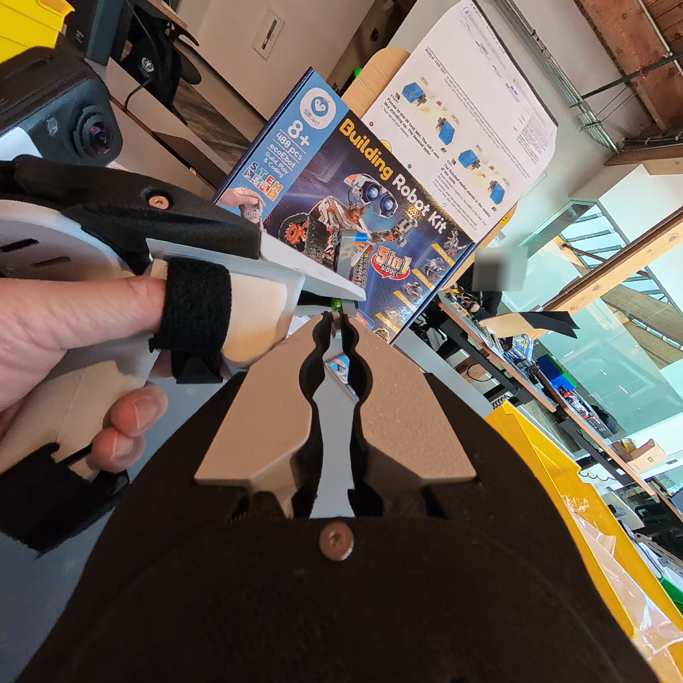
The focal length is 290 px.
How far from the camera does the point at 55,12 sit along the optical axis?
0.900 feet

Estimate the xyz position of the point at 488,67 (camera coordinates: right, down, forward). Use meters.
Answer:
(0.234, -0.438, 0.457)

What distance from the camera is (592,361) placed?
4401 millimetres

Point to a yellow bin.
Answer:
(576, 517)

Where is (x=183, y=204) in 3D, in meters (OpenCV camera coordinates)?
(-0.056, -0.048, 0.101)

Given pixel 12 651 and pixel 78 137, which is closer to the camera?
pixel 12 651

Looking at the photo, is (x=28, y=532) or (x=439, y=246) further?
(x=439, y=246)

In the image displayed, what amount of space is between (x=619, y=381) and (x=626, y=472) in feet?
10.461

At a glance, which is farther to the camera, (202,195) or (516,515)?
(202,195)

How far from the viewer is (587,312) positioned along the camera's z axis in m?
4.077

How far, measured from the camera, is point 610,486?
170.72 inches

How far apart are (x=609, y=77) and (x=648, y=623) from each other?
16.837 feet

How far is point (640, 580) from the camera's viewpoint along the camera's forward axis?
361 mm

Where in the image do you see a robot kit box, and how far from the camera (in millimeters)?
[343, 207], 392 millimeters

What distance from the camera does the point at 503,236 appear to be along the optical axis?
4294 millimetres

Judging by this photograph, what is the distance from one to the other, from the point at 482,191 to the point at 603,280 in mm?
3006

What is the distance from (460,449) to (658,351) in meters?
6.250

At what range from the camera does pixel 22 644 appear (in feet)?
0.348

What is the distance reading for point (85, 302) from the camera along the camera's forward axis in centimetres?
8.1
